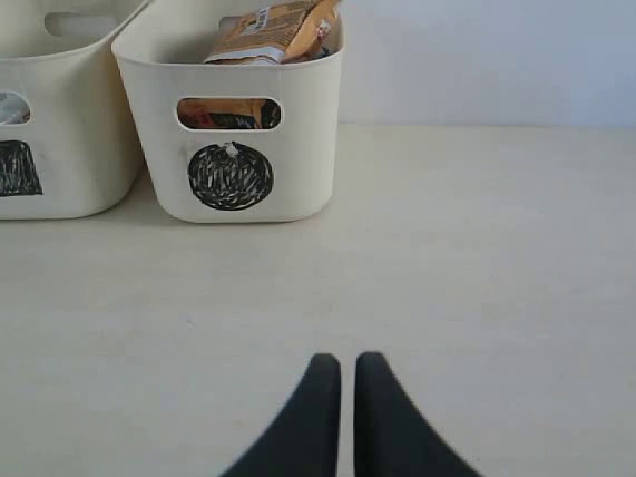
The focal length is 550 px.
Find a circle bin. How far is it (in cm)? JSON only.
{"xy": [306, 134], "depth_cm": 43.2}
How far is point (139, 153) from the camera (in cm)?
51.9
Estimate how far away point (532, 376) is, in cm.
35.1
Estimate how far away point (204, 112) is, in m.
0.421
